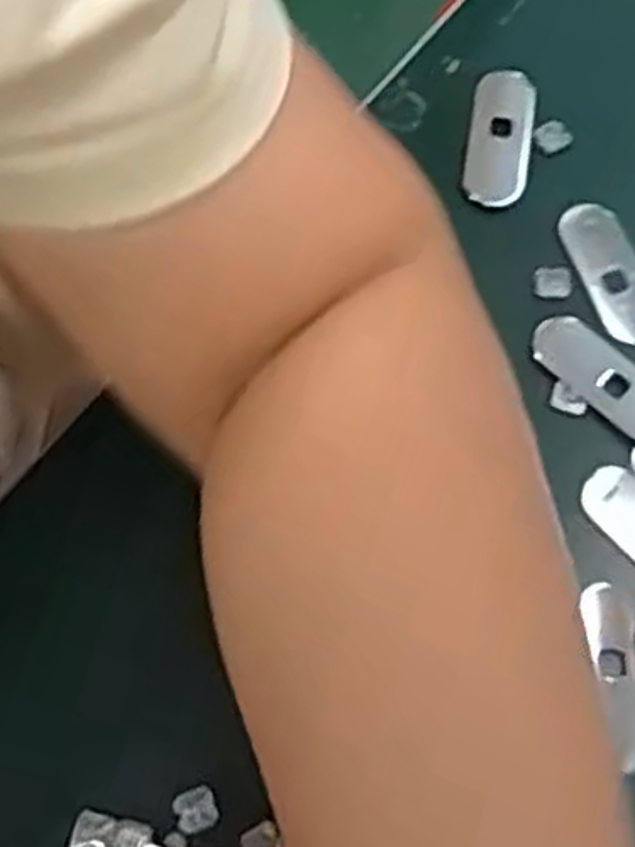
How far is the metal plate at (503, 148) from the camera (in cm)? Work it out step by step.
Opposite edges: (508, 69), (490, 210)
True span: about 4.7 cm
Span in pixels = sqrt((508 - 490)^2 + (210 - 69)^2) = 142 px
Focal length: about 1110 px
Depth = focal length * true span / span in pixels = 1110 * 4.7 / 142 = 36.7 cm
